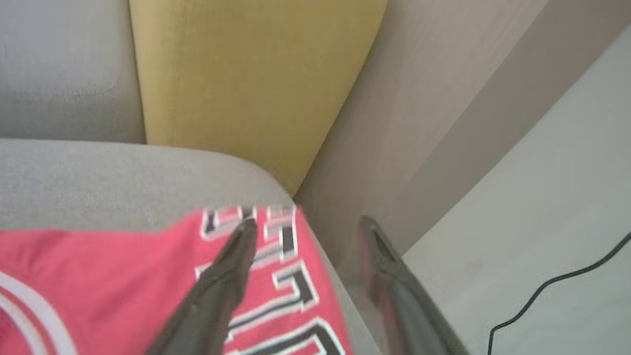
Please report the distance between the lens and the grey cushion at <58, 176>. 21.9 centimeters
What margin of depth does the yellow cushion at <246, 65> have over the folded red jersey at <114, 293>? 21.2 centimeters
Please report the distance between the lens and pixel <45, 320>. 13.5 centimeters
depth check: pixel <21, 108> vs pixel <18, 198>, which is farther Pixel <21, 108>
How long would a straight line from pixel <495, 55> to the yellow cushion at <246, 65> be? 31.4 centimeters
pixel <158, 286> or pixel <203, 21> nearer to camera Pixel <158, 286>
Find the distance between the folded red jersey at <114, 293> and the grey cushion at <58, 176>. 13.3 centimeters
